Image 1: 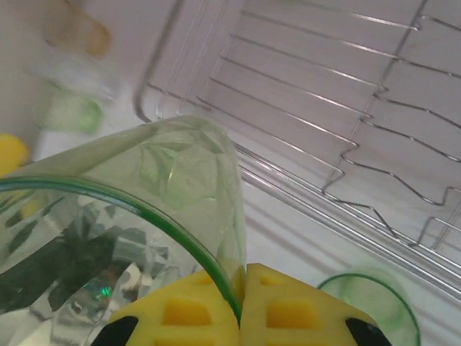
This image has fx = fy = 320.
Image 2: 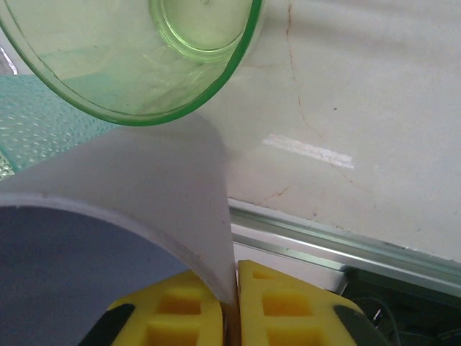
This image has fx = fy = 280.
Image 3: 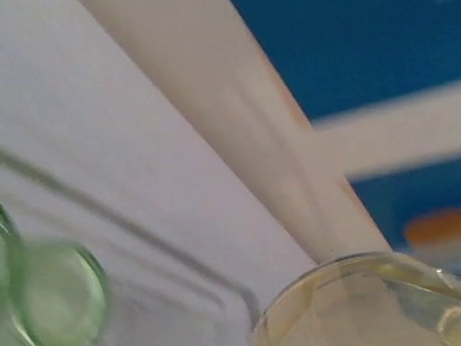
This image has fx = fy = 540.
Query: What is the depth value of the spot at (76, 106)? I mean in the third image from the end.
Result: 50.8 cm
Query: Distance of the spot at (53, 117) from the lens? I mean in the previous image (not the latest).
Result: 12.6 cm
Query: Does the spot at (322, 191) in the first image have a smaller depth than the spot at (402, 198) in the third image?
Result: yes
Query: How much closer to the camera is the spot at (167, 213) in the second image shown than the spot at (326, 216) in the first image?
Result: 28.4 cm
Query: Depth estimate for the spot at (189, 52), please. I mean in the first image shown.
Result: 46.1 cm
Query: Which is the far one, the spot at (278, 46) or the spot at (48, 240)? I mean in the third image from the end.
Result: the spot at (278, 46)
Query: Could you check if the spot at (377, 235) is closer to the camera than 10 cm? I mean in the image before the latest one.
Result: no
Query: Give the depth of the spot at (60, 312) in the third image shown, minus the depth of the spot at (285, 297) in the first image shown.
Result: 21.0 cm
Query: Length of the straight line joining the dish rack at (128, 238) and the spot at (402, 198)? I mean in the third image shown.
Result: 46.7 cm
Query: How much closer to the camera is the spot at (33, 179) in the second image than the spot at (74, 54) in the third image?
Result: 45.4 cm
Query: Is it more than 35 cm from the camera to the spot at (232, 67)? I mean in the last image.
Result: yes
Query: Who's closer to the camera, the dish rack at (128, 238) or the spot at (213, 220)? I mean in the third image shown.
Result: the dish rack at (128, 238)
